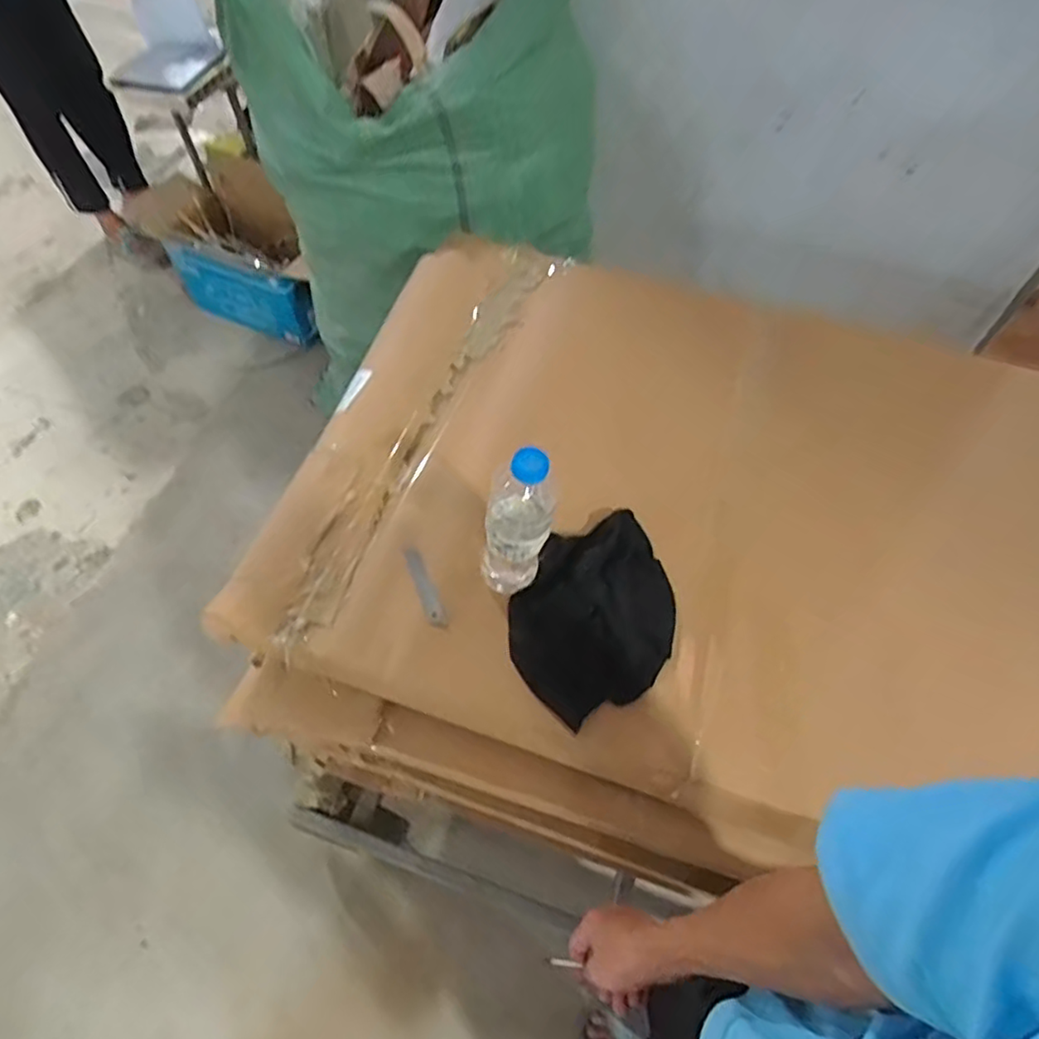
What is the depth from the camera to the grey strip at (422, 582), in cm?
70.5
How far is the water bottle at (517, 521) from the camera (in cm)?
63.1
